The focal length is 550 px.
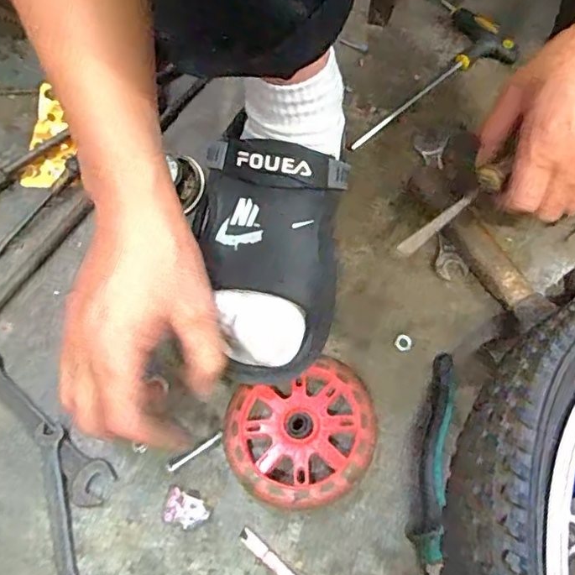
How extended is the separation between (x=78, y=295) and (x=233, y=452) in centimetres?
14.7

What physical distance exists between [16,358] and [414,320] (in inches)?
12.01

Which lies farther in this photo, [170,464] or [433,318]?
[433,318]

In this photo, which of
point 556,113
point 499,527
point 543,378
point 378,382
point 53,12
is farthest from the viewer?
point 378,382

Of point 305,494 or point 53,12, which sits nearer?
point 53,12

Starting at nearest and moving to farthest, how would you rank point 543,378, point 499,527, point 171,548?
point 499,527 < point 543,378 < point 171,548

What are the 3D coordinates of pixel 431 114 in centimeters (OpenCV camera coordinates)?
(13.8, -16.6, 50.7)

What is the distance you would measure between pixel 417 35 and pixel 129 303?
17.09 inches

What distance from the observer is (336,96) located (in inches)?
14.65

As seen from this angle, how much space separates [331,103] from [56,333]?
27.2 cm

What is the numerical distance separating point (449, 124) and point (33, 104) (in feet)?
1.294

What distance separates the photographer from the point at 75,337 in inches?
12.33

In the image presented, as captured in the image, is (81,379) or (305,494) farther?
(305,494)

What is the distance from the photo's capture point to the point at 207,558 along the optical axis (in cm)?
37.6

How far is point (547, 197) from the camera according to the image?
37.0cm

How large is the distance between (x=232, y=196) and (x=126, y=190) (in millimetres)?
96

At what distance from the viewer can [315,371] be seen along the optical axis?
40.2 cm

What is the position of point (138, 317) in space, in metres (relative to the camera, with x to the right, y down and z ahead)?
(-0.080, 0.016, 0.303)

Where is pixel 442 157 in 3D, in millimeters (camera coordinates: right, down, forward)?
(142, -119, 486)

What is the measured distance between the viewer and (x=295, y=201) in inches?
14.90

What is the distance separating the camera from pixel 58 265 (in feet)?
1.506

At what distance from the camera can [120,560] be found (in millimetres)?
378

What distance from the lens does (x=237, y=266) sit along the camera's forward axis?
39.1cm
